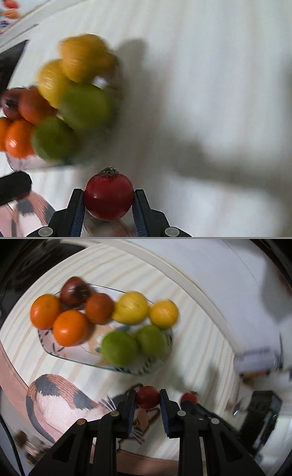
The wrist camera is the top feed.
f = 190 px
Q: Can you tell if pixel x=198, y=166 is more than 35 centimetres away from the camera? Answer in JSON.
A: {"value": false}
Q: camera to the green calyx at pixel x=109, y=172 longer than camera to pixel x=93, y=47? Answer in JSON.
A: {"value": false}
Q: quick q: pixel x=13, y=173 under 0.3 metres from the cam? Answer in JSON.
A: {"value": true}
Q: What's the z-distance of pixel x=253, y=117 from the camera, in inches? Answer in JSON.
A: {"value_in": 6.6}
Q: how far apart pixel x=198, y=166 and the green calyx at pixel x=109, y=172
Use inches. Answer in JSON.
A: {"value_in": 3.9}
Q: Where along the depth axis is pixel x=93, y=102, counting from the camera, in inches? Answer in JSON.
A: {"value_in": 7.6}
